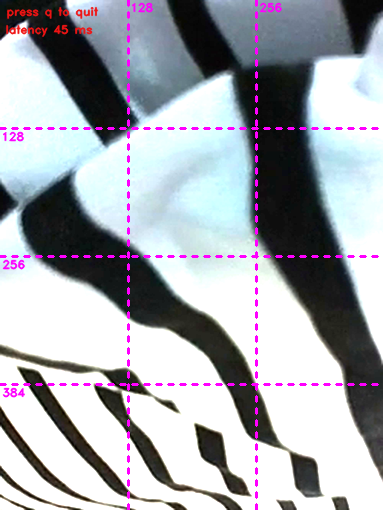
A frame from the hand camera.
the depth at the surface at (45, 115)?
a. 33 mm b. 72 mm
b.

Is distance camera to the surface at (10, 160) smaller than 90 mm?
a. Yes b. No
a.

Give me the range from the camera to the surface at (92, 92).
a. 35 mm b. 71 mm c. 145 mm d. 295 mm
b.

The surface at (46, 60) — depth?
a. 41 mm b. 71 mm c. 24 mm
b.

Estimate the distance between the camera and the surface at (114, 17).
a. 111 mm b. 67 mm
b.

